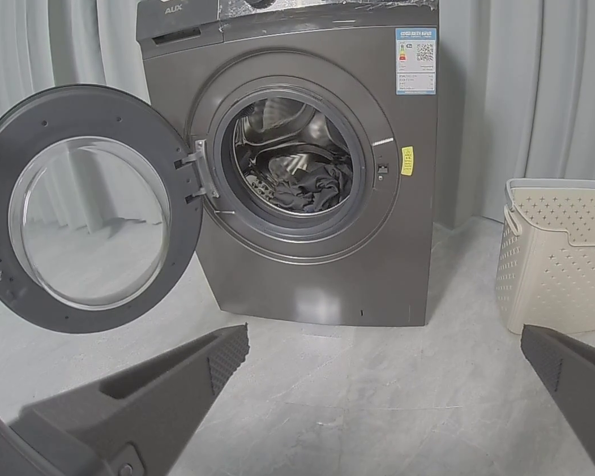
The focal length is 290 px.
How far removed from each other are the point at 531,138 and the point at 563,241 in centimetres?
61.6

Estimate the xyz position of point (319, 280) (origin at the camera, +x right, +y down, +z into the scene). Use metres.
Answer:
(0.051, 0.103, 0.725)

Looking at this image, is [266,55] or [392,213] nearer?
[266,55]

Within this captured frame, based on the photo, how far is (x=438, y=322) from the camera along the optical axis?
750 millimetres

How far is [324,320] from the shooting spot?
2.656 feet

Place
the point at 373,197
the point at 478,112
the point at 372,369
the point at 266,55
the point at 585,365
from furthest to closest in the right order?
the point at 478,112
the point at 372,369
the point at 373,197
the point at 266,55
the point at 585,365

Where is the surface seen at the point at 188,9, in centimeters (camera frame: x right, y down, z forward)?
(-22.9, -40.4, 44.6)

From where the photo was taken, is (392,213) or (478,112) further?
(478,112)

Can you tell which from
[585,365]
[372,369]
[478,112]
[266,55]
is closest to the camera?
[585,365]

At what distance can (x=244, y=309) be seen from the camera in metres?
0.883

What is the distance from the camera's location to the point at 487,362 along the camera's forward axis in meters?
0.608

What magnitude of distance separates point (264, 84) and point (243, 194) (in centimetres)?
27.3

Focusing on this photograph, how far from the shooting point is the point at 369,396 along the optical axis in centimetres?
63.7

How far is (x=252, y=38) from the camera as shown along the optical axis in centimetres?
44.7

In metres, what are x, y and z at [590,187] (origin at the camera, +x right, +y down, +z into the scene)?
(0.797, -0.105, 0.544)

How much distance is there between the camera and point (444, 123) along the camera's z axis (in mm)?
868

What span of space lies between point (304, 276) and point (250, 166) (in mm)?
300

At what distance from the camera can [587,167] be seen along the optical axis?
0.767 metres

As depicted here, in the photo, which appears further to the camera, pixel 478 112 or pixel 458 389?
pixel 478 112

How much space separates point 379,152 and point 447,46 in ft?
1.941

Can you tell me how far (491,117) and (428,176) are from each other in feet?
2.089

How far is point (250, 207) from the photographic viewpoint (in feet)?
2.287

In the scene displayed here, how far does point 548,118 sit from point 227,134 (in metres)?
1.069
